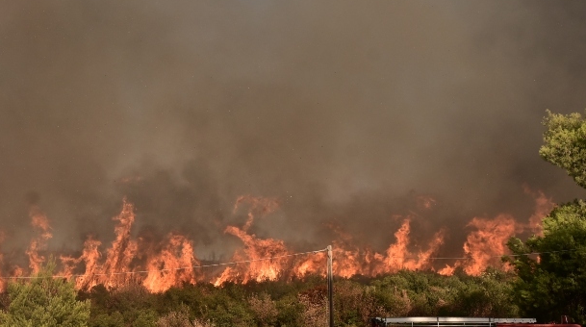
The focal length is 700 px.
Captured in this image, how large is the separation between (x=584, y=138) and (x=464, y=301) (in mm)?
21212

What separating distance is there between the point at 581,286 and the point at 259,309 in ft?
138

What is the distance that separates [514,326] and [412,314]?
122 ft

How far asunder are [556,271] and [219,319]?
136 ft

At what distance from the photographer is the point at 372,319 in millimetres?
29076

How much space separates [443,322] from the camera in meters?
27.0

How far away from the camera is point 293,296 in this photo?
249ft

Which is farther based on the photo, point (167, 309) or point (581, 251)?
point (167, 309)

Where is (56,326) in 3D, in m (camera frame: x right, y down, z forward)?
(-19.15, 13.22, 55.39)

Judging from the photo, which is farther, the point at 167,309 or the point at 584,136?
the point at 167,309

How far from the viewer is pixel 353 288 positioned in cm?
7503

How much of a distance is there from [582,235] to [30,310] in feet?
137

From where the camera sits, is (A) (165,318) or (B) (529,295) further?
(A) (165,318)

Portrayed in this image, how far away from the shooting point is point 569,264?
113 ft

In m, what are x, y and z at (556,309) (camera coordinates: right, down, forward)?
(12.61, 7.02, 35.59)

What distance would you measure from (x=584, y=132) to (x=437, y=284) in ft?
151

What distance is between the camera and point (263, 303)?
72658 mm

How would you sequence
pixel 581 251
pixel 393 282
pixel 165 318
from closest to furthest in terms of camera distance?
pixel 581 251
pixel 165 318
pixel 393 282

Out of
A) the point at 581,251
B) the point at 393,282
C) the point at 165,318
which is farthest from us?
the point at 393,282

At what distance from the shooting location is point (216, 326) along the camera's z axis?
6756 cm

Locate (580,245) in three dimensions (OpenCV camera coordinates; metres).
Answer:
(13.27, 3.81, 34.38)

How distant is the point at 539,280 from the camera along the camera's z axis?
114 ft

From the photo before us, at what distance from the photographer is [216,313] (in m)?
71.8
